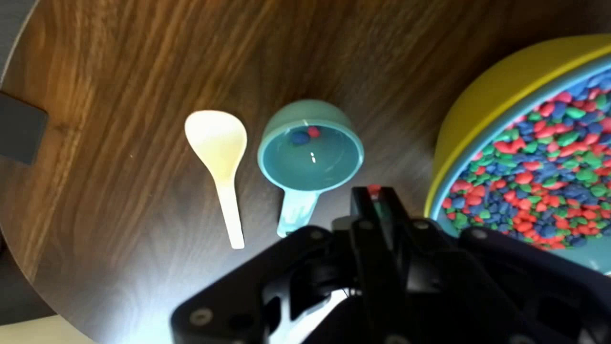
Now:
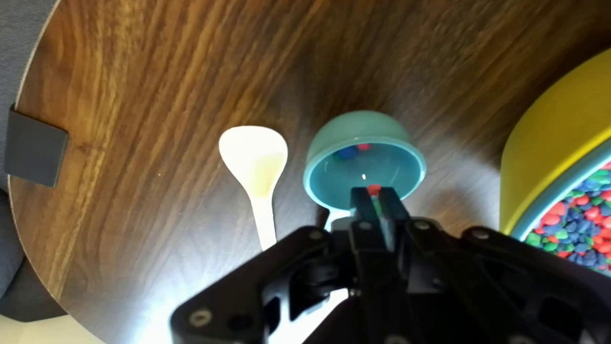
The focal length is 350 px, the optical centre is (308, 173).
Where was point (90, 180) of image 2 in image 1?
[67, 159]
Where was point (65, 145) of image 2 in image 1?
[44, 125]
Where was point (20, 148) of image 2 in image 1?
[2, 127]
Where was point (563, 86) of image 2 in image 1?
[478, 82]
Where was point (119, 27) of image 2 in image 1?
[95, 18]
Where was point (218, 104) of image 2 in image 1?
[184, 91]
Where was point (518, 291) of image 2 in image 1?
on the gripper
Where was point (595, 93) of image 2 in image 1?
[494, 86]
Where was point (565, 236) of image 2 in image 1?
[488, 216]
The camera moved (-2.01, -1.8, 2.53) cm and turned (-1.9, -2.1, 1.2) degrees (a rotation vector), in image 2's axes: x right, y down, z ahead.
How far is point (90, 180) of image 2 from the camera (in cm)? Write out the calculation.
Match in image 1: (67, 159)
Lens distortion: small
Corrected for the turn = (67, 159) rotated by (1.9, 2.1, -1.2) degrees = (85, 153)
Shift in y = 153 − 180 = -27 px
Pixels from centre = 153 − 173 = -20 px
Depth = (focal length × move down − pixels from centre × move ahead) / shift = (350 × (-1.8) − (-20) × 2.53) / (-27) = (-630 − (-50.6)) / (-27) = -579.4 / (-27) = 21.5 cm
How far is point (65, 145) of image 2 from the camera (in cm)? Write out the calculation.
Match in image 1: (44, 125)
Lens distortion: small
Corrected for the turn = (44, 125) rotated by (1.9, 2.1, -1.2) degrees = (61, 120)
Shift in y = 120 − 145 = -25 px
Pixels from centre = 120 − 173 = -53 px
Depth = (focal length × move down − pixels from centre × move ahead) / shift = (350 × (-1.8) − (-53) × 2.53) / (-25) = (-630 − (-134.09)) / (-25) = -495.91 / (-25) = 19.8 cm
